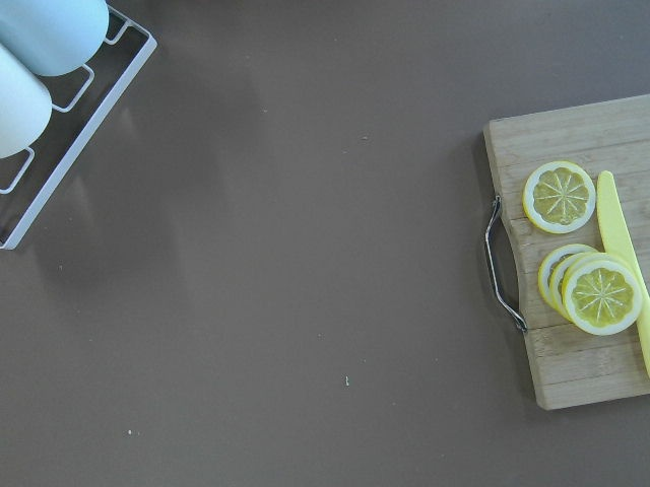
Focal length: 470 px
From this vantage point, how far off is pixel column 150, row 182?
16.6 inches
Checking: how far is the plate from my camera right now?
This photo doesn't show any plate.
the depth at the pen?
I don't see the pen anywhere in the frame.
